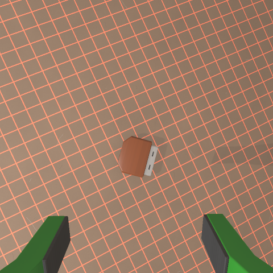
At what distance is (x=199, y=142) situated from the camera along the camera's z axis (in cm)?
22.0

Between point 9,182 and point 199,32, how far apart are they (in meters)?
0.247

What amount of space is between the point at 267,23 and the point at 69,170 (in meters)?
0.275

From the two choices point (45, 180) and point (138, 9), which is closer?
point (45, 180)

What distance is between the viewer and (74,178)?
7.93 inches

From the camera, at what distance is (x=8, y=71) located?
19.8 centimetres

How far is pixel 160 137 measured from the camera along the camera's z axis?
214 mm

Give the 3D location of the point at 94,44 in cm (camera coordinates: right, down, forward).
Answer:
(-4.3, -9.4, 21.0)

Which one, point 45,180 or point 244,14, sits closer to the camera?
point 45,180

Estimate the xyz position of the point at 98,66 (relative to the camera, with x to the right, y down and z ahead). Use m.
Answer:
(-0.038, -0.071, 0.210)

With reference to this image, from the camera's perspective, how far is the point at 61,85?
0.204 m

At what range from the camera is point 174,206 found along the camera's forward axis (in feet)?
0.699

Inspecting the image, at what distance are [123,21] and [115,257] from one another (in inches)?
9.47

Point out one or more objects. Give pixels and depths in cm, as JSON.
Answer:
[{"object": "plug", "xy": [137, 157], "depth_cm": 19.9}]

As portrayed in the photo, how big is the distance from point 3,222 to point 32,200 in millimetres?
31

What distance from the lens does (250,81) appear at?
23.1 cm

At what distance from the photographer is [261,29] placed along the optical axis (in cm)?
23.6
